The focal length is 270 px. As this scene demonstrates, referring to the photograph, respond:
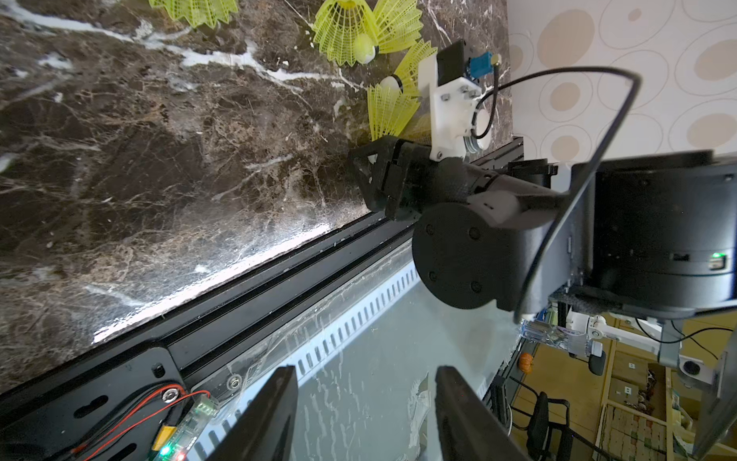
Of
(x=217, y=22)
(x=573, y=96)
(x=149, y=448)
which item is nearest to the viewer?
(x=149, y=448)

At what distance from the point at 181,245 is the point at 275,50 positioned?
0.586ft

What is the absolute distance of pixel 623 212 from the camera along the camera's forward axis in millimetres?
145

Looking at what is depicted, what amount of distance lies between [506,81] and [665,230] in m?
0.61

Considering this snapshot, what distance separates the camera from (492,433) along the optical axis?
65 millimetres

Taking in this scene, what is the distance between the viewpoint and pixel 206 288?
8.53 inches

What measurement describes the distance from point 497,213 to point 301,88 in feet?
0.71

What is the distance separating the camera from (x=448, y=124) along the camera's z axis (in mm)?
240

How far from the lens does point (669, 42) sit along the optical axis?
0.51m

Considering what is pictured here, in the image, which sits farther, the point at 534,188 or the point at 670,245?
the point at 534,188

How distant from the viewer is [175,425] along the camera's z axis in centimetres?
19.3

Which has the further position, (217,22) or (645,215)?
(217,22)

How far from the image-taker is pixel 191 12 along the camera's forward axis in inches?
7.64

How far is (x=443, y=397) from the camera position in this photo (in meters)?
0.09

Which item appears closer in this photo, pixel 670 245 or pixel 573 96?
pixel 670 245

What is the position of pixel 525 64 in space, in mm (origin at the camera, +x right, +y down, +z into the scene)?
(388, -384, 661)

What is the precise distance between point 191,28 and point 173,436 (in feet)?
0.92

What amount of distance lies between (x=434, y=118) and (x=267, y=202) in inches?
6.60

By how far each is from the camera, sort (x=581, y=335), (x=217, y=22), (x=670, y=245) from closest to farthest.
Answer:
(x=670, y=245) → (x=217, y=22) → (x=581, y=335)

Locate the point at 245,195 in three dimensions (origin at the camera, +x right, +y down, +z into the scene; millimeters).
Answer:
(-108, -29, 232)

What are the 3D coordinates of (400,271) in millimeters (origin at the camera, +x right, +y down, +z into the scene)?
(45, 55, 385)

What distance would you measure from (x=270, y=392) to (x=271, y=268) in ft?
0.61

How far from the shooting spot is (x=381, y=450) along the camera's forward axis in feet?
1.25
